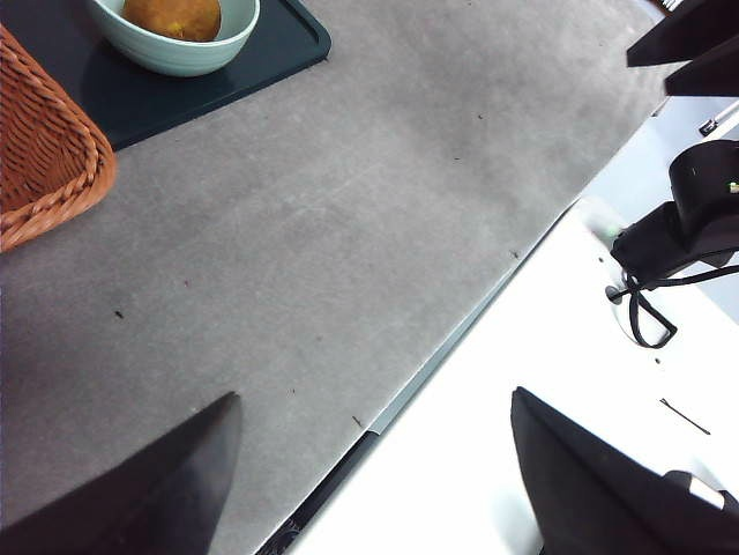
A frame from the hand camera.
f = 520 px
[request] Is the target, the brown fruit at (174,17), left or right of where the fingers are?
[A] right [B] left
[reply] B
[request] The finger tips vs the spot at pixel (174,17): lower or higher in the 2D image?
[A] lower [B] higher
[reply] A
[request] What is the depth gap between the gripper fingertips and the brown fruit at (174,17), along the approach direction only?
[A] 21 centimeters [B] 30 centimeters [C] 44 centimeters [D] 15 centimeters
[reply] B
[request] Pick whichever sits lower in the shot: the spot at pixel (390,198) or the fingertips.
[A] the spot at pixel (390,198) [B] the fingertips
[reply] B
